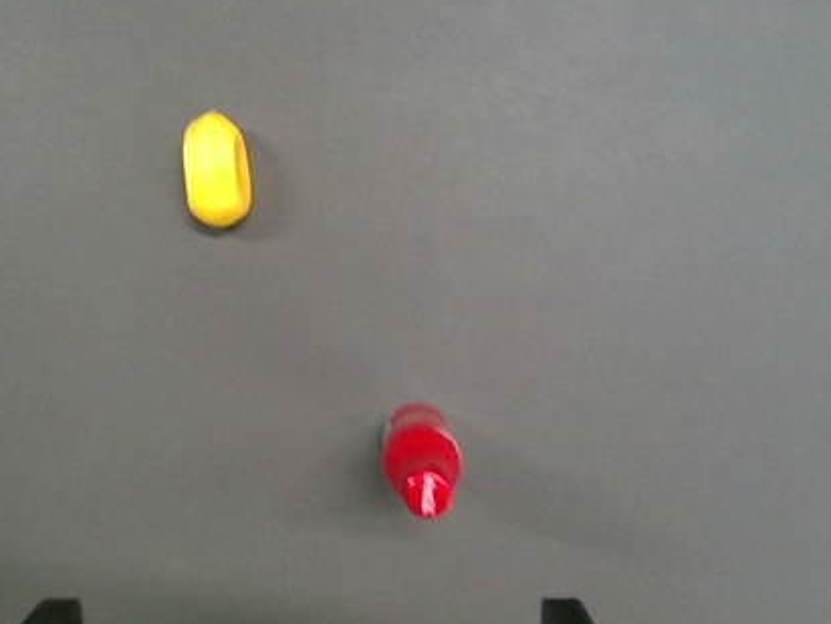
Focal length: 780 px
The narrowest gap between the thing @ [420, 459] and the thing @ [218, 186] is 7.1 inches.
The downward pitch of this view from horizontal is 86°.
